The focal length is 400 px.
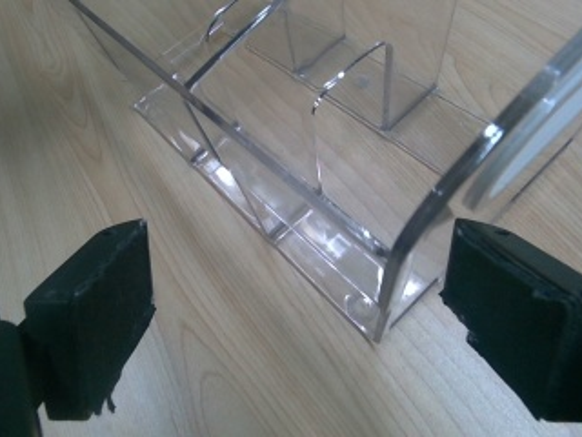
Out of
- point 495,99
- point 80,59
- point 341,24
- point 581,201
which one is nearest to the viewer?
point 581,201

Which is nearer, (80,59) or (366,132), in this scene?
(366,132)

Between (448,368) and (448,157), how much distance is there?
11.6 cm

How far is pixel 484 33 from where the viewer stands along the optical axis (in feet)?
0.889

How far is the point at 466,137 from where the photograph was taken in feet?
0.781

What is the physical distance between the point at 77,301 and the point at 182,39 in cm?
30.9

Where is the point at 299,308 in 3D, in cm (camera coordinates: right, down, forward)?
(0.4, 4.7, 20.8)

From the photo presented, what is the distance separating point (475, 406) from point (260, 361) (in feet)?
0.324

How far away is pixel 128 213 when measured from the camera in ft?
0.823

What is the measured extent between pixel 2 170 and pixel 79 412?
0.298 metres

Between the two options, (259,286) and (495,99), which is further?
(495,99)

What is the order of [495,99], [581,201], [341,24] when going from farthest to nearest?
[341,24], [495,99], [581,201]

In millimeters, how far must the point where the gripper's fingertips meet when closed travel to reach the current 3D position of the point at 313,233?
113

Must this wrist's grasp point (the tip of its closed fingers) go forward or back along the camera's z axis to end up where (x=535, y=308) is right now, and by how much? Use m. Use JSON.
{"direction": "back", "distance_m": 0.043}

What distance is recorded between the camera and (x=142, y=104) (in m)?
0.293

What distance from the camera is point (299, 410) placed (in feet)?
0.612

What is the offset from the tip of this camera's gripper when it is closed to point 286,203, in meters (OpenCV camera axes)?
(-0.004, -0.016, 0.124)

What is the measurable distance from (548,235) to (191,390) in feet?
0.642

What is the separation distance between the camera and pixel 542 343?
0.069m

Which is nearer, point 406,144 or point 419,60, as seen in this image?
point 406,144

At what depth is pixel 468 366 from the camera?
0.607 ft

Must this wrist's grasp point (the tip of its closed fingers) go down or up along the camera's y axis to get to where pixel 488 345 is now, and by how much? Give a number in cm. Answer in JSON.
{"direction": "down", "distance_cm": 1.9}

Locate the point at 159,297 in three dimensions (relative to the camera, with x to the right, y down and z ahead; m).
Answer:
(-0.076, 0.045, 0.222)

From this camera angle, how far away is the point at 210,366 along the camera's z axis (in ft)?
0.659

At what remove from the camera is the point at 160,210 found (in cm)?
24.8

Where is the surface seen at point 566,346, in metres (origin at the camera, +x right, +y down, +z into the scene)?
(0.044, 0.020, 0.065)

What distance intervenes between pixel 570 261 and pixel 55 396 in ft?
0.725
